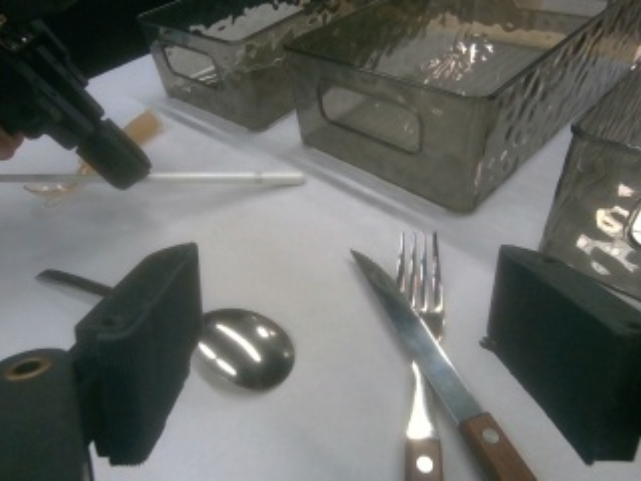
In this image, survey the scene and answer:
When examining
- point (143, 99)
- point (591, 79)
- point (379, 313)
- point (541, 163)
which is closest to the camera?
point (379, 313)

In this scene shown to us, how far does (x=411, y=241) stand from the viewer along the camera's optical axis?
25.7 centimetres

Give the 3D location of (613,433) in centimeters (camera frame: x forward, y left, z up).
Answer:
(7.4, -4.9, -3.2)

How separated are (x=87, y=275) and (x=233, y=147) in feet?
0.501

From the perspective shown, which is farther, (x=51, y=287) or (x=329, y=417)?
(x=51, y=287)

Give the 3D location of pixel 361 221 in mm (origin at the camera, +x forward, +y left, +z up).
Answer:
(274, -25, 12)

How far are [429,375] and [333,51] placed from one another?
0.249m

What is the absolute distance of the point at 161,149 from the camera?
366mm

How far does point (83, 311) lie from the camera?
0.802 feet

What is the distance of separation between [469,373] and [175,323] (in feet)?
0.511

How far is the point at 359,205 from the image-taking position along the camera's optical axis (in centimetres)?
28.5

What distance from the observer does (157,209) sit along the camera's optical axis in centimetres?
30.7

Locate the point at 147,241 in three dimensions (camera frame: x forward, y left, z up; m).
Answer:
(0.283, 0.114, -0.001)

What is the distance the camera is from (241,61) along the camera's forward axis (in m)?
0.325

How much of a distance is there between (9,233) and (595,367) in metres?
0.358

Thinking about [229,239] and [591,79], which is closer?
[229,239]

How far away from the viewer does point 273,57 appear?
1.114 feet

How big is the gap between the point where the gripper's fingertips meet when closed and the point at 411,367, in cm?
10.7

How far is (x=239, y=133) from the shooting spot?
37.1 cm

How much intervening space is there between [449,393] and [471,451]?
2.3 cm

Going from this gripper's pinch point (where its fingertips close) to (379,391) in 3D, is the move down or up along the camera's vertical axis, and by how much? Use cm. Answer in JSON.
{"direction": "down", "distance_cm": 6.0}

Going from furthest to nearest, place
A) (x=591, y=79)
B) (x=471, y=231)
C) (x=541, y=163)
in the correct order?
(x=591, y=79), (x=541, y=163), (x=471, y=231)

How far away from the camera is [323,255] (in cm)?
25.7

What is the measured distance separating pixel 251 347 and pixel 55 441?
0.549 feet

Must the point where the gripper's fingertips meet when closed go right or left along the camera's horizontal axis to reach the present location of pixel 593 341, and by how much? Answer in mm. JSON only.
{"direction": "right", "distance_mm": 41}

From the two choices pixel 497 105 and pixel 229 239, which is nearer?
pixel 497 105

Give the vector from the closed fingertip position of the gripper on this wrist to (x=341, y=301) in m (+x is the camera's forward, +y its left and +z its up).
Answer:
(0.118, -0.006, -0.026)
